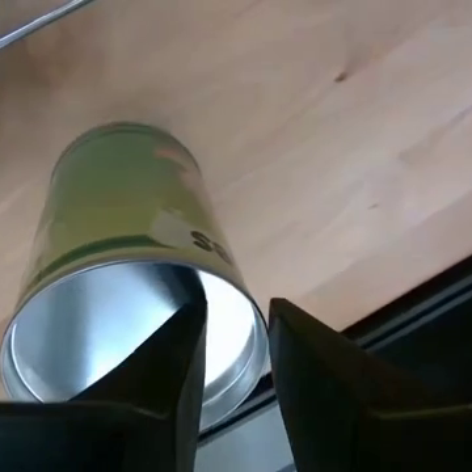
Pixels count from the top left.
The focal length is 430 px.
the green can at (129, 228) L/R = left
